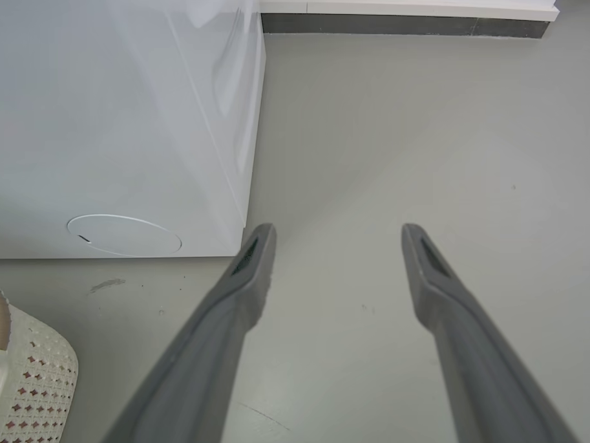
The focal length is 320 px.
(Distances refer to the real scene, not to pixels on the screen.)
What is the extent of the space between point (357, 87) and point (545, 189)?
406mm

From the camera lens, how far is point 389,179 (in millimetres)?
522

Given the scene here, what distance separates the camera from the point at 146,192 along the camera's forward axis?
308 millimetres

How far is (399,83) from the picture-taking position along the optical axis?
65.3 centimetres

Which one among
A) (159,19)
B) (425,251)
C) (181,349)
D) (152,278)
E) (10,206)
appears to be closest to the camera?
(181,349)

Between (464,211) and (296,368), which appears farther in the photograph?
(464,211)

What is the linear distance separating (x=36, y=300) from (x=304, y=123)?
490mm

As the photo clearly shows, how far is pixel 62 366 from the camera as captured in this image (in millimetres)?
355

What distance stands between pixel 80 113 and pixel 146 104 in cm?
4.8

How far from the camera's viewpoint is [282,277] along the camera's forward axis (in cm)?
44.8

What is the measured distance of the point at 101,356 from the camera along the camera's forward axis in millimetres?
410

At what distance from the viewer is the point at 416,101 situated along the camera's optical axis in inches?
24.44

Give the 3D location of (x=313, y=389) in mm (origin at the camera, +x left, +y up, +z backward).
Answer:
(-21, -196, -373)

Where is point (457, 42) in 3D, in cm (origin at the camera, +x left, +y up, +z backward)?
(-39.5, 43.9, -72.2)

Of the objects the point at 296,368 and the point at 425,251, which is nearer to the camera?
the point at 425,251

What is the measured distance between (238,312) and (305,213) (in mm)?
423

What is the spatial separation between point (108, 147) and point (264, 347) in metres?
0.277

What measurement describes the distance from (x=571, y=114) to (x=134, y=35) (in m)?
0.770

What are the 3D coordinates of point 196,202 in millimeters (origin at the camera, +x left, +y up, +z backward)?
(95, 19, -322)

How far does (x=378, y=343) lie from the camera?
1.285ft

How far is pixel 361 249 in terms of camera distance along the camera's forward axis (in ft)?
1.507

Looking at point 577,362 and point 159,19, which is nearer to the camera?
point 159,19

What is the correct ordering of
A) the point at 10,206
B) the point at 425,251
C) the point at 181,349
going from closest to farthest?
the point at 181,349
the point at 425,251
the point at 10,206
